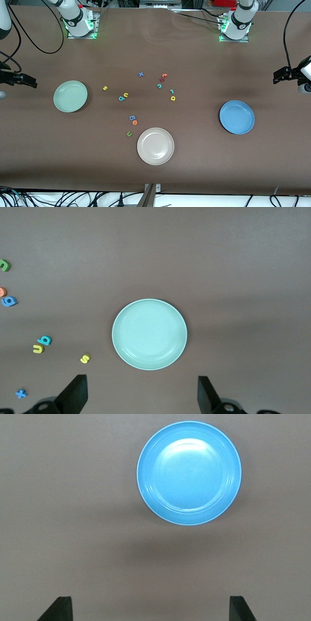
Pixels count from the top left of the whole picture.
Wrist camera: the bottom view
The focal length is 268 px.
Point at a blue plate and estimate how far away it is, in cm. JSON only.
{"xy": [189, 473], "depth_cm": 52.3}
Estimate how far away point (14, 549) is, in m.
0.558
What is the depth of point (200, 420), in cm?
51.0
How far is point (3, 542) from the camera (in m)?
0.555
